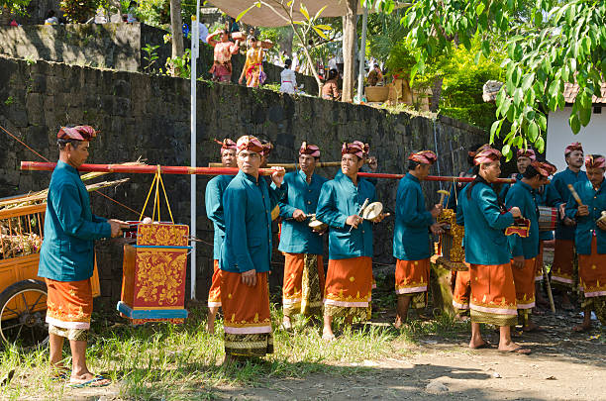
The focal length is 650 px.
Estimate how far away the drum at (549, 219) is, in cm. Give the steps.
Edge pixels: (548, 206), (548, 230)
Real size ~ 29.5 cm
Size in pixels = 230 - 206 = 24 px
Depth = focal length * real size / size in pixels = 650 * 29.5 / 24 = 799.0 cm
